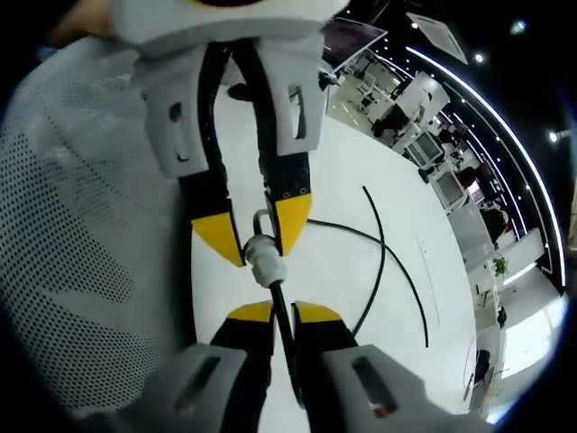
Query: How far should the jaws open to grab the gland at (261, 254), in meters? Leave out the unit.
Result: 0.017
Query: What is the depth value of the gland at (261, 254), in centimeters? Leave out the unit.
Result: 10.4
